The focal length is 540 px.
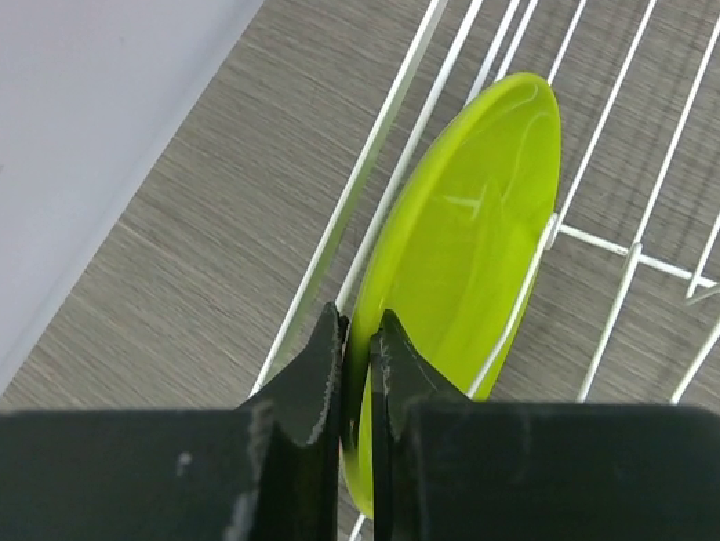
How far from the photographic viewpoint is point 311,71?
0.29 meters

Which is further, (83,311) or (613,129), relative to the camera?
(83,311)

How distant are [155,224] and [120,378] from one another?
3.25 inches

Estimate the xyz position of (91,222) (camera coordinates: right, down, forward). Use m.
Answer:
(-0.156, -0.028, 0.317)

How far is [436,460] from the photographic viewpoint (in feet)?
0.12

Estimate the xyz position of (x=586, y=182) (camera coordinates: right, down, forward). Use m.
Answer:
(0.108, -0.042, 0.253)

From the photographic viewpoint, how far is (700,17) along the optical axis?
0.25 m

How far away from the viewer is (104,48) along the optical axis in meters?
0.26

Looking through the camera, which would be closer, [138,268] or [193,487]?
[193,487]

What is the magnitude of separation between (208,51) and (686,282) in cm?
28.4

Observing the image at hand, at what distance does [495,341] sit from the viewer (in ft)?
0.76

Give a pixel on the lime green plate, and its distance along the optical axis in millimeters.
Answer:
(464,251), 200 millimeters

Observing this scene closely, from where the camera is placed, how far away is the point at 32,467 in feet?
0.11

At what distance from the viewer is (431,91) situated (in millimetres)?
271

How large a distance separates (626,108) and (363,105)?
0.13 m

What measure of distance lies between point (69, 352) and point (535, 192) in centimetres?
25.0

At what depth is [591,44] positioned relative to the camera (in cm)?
26.1

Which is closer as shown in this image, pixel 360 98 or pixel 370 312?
pixel 370 312
